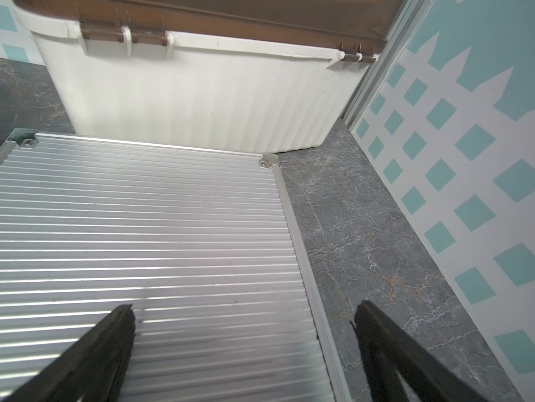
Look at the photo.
How much more must the gripper move forward for its fingers to be level with the lid located at column 348, row 25, in inches? Leave out the unit. Answer: 8.3
Tell me the horizontal and vertical moves to align the end effector with the lid located at column 348, row 25. Give it in inches. Leave out the unit. Positive means right and up. Answer: [4.1, 5.1]
